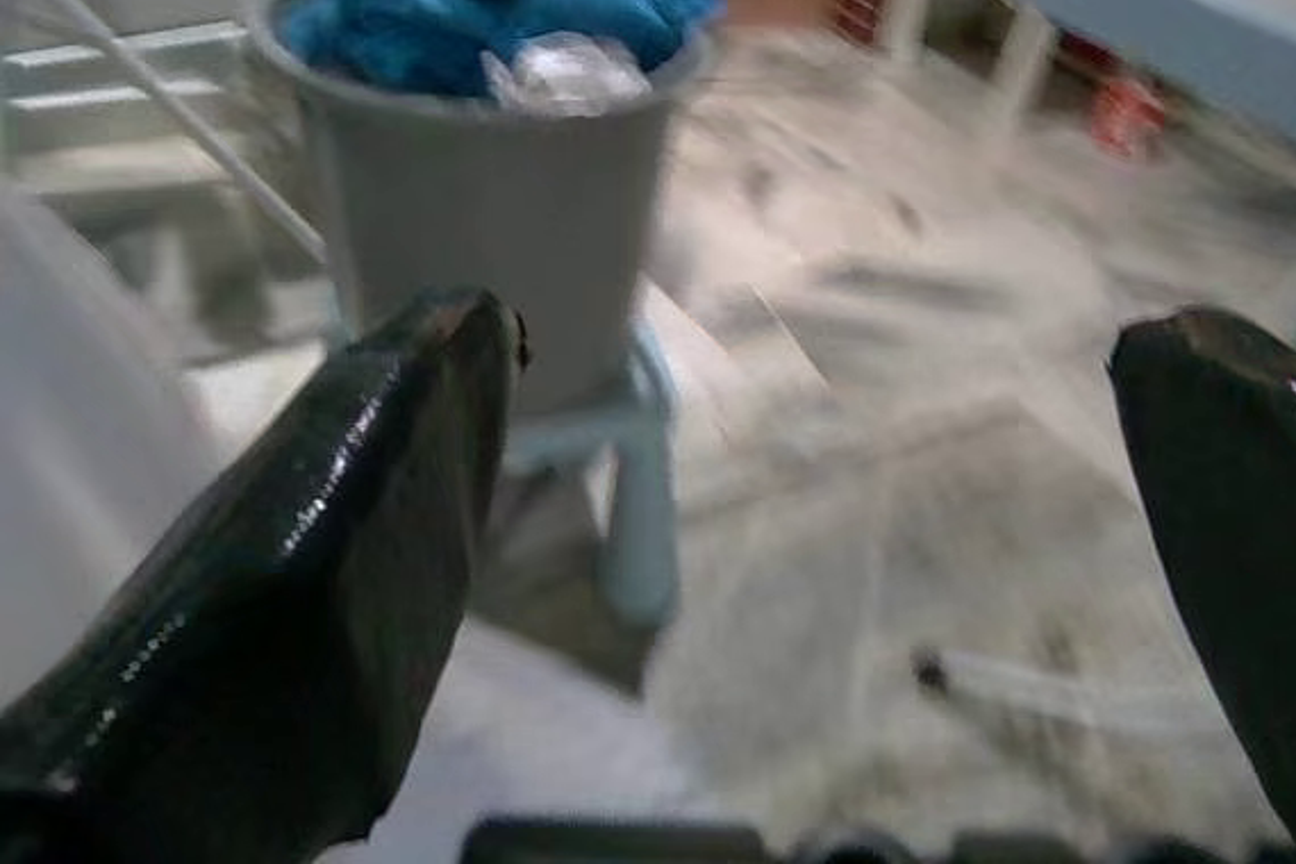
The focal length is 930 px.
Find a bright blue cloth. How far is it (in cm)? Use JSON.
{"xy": [387, 23], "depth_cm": 52.8}
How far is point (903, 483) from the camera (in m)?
1.121
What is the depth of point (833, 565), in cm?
100.7
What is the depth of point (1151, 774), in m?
0.870
